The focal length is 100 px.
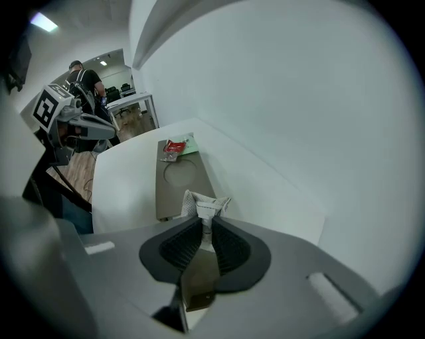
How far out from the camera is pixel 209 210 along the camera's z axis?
0.349 ft

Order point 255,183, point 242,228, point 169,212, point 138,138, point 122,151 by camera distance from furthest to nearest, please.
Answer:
point 138,138 → point 122,151 → point 255,183 → point 169,212 → point 242,228

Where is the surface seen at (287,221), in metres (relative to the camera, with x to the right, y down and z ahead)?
(0.210, 0.147, 0.216)

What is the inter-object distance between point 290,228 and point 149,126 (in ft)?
9.180

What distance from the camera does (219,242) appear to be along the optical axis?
90 mm

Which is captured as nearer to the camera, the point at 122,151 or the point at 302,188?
the point at 302,188

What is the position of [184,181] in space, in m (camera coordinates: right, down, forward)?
(-0.058, 0.029, 0.212)

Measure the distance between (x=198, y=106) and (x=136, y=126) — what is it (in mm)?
2561

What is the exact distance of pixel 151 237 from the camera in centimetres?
5.7

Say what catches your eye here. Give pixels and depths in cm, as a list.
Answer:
- white crumpled packet [209, 203]: 11.0 cm

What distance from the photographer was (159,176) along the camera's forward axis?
212 mm

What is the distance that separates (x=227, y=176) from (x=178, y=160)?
153 millimetres

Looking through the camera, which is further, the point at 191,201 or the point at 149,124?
the point at 149,124

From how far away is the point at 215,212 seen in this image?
0.106 m

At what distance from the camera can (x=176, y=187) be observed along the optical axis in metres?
0.200

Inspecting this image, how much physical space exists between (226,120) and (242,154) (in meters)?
0.174

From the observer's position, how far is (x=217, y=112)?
0.438m

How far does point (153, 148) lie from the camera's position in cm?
37.7
